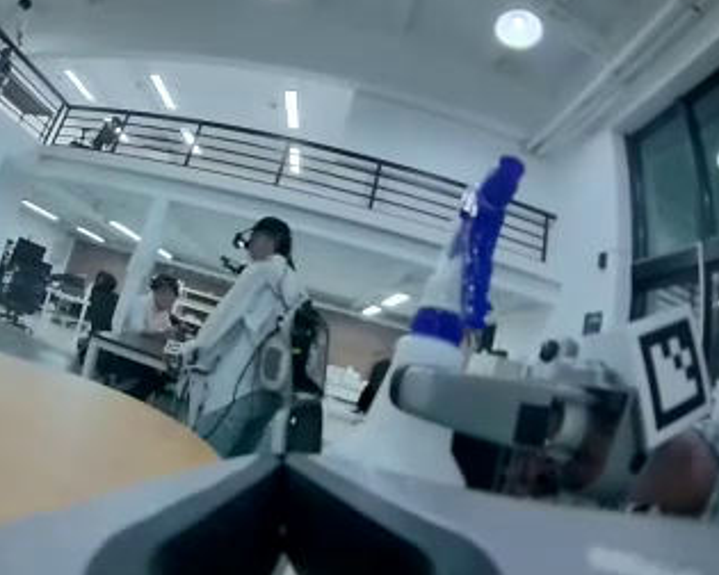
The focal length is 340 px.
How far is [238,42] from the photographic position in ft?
17.246

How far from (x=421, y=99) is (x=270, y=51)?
2.948m

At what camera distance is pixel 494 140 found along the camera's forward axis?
7.063 metres

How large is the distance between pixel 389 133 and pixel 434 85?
4.243ft

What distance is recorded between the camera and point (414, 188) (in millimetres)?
6522

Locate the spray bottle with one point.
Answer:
[475,293]

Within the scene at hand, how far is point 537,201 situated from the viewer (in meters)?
7.176

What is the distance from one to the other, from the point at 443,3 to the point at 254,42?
3433mm

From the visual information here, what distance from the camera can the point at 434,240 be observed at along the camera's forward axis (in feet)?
20.333

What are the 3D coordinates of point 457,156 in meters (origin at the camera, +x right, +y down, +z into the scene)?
(2.026, -2.577, 6.816)

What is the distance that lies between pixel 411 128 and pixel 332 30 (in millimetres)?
2404

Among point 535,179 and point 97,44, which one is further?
point 535,179

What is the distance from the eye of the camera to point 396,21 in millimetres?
5536

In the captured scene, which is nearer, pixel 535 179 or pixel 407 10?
pixel 407 10

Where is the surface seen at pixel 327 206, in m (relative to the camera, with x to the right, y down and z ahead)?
(-0.502, -1.362, 5.702)

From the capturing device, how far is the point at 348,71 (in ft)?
19.179

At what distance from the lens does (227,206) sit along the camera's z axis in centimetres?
517.7
